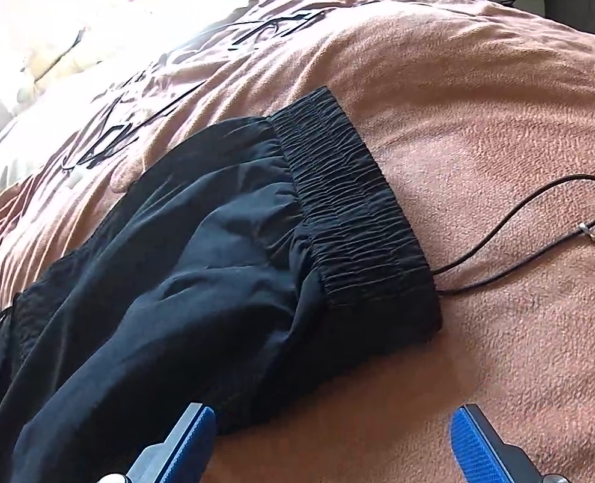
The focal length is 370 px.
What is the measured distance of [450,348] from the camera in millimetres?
154

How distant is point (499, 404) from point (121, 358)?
0.17 m

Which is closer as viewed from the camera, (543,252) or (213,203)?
(543,252)

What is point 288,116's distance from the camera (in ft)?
0.81

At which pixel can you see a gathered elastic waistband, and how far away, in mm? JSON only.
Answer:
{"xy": [356, 207], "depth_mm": 174}

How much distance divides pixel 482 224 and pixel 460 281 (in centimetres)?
3.8

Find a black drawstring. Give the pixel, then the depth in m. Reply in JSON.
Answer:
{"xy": [538, 253], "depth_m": 0.163}

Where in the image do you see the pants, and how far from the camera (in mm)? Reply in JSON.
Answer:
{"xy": [193, 291], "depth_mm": 176}

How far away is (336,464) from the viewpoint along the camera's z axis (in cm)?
14.2

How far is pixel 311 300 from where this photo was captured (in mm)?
151

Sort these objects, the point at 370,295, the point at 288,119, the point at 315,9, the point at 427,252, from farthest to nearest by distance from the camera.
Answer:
the point at 315,9, the point at 288,119, the point at 427,252, the point at 370,295

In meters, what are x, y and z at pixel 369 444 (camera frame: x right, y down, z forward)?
(0.030, 0.085, 0.142)

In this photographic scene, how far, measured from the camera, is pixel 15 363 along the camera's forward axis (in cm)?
27.1

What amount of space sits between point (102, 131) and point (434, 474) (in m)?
0.58

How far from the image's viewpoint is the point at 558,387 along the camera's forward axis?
0.12 metres

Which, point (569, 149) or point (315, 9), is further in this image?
point (315, 9)

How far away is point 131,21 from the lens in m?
1.13

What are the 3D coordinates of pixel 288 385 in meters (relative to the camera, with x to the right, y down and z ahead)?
(-0.004, 0.063, 0.159)

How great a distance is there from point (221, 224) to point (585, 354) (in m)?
0.19

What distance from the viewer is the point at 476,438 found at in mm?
81
